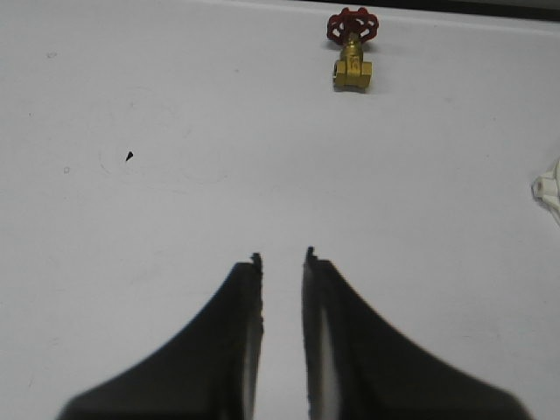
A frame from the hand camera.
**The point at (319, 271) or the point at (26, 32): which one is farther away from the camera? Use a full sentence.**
Comparing the point at (319, 271) with the point at (26, 32), the object at greater depth is the point at (26, 32).

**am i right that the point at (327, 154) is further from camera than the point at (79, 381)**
yep

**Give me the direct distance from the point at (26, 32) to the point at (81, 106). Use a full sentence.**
The distance from the point at (26, 32) to the point at (81, 106) is 0.123 meters.

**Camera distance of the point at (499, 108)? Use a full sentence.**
From the lens, the point at (499, 108) is about 0.430 meters away.

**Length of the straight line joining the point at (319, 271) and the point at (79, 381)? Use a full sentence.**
Going straight from the point at (319, 271) to the point at (79, 381) covers 0.243 meters.

